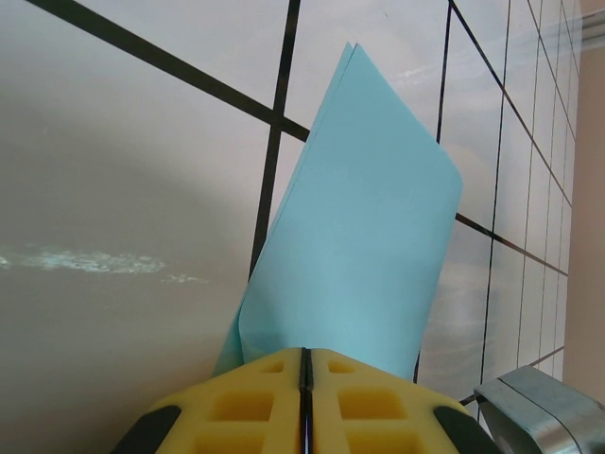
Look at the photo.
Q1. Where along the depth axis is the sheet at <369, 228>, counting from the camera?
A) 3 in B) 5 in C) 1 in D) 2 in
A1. B

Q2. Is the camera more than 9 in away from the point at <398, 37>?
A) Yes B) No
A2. B

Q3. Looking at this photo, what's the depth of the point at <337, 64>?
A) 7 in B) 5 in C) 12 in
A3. B

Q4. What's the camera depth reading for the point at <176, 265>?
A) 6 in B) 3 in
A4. B

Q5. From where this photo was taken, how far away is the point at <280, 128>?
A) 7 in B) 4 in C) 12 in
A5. B

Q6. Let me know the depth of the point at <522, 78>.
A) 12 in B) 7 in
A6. A

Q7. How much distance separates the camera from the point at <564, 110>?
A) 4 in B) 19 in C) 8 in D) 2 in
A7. B

